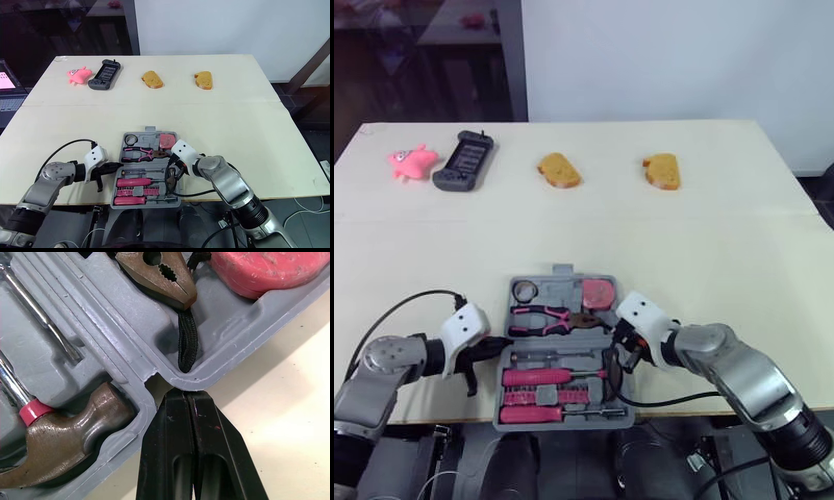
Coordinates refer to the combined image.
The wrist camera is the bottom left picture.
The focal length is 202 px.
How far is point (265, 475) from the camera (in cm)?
9.2
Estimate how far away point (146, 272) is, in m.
0.093
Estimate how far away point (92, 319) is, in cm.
9.3
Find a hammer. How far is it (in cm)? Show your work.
Position in the image: (67, 442)
Endpoints: (23, 420), (131, 420)
Size in the image = 131 − 23 = 108 px
Physical size ≈ 5.2 cm
Depth = focal length × physical size / size in the image = 202 × 5.2 / 108 = 9.7 cm
